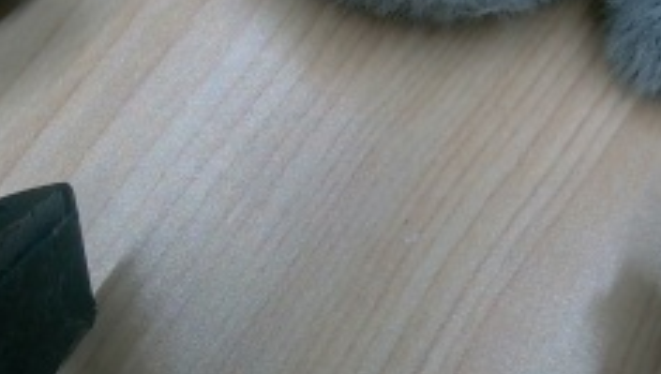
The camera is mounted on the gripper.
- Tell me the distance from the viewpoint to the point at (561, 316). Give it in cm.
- About 9.3 centimeters
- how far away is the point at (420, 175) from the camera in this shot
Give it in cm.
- About 10.4 centimeters
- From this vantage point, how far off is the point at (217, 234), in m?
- About 0.100 meters
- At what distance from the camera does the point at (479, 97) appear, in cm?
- About 11.1 centimeters
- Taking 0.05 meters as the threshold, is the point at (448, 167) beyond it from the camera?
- Yes
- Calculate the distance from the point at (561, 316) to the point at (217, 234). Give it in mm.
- About 56 millimeters
